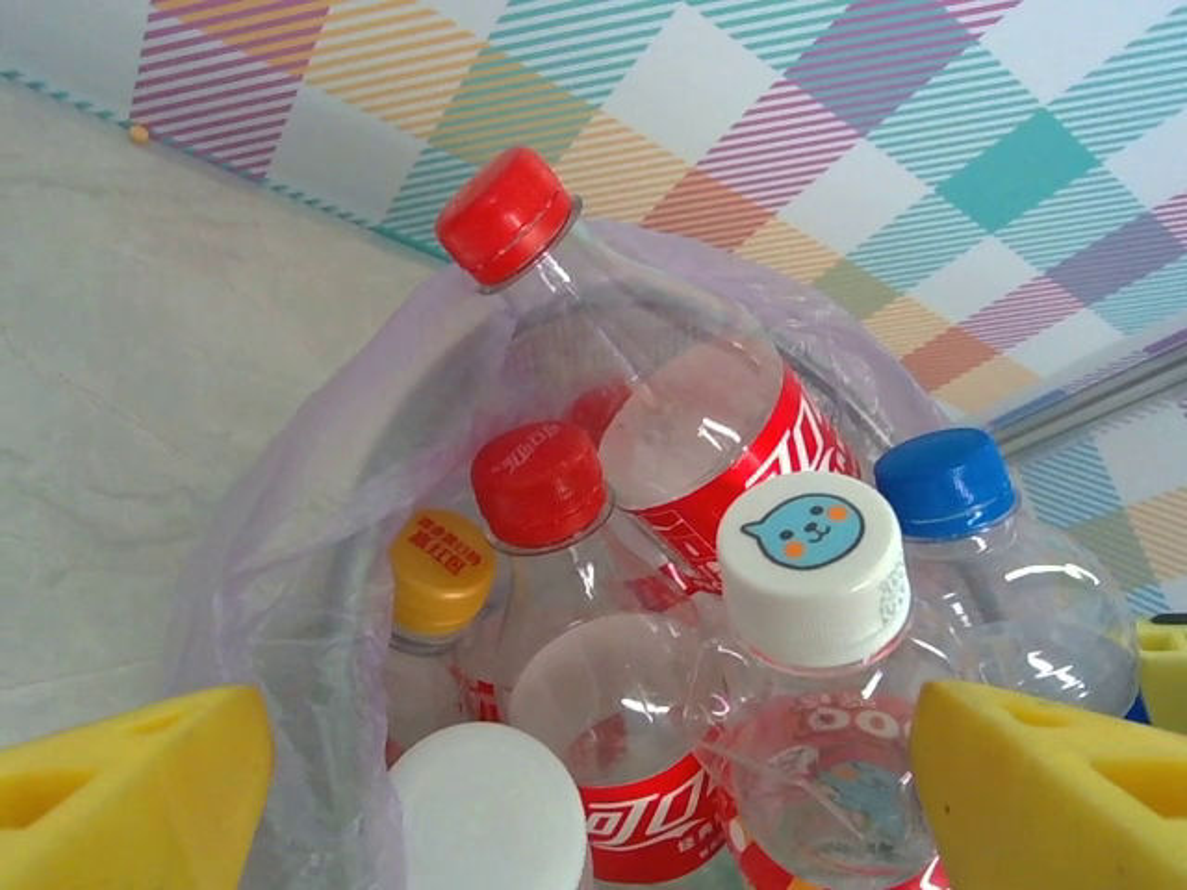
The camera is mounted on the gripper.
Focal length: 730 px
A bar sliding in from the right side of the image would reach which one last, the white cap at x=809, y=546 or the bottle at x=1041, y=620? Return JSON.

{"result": "the white cap"}

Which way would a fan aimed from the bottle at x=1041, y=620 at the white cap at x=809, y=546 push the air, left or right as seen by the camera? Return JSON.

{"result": "left"}

